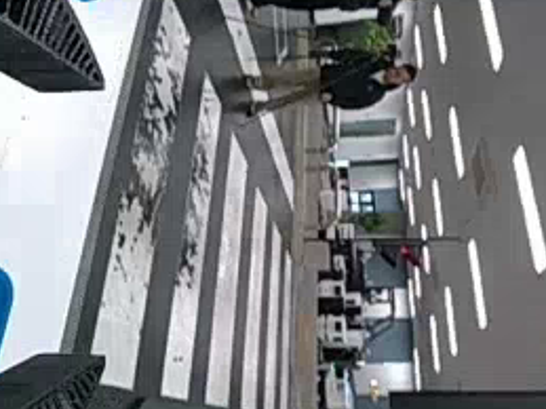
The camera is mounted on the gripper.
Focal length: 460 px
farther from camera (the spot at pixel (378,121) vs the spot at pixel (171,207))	The spot at pixel (378,121).
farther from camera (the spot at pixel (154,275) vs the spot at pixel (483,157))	The spot at pixel (483,157).
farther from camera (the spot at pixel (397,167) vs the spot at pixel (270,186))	The spot at pixel (397,167).
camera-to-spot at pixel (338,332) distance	9.46 m.
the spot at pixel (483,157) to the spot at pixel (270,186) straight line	2.88 m.
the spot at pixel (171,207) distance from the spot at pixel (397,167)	7.86 m.
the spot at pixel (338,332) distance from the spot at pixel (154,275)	7.64 m.
